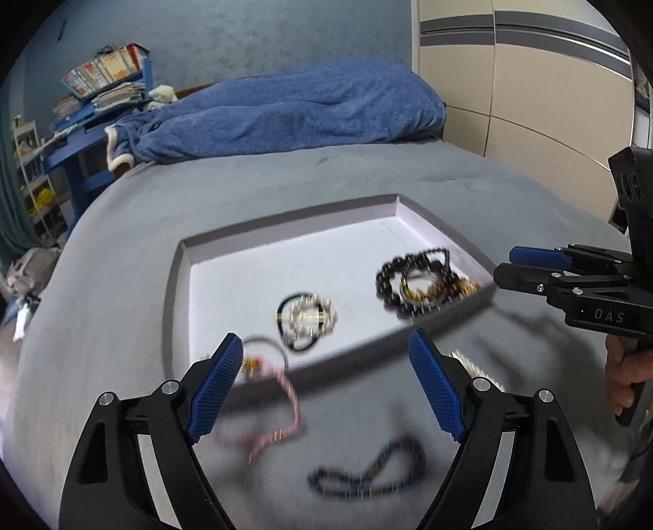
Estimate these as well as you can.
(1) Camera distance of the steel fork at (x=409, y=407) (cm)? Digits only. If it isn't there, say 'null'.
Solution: null
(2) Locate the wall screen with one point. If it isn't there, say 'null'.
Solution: null
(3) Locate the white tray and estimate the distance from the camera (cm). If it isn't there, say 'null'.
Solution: (x=229, y=285), 24.3 centimeters
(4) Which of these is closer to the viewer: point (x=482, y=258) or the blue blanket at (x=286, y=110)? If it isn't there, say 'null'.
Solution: point (x=482, y=258)
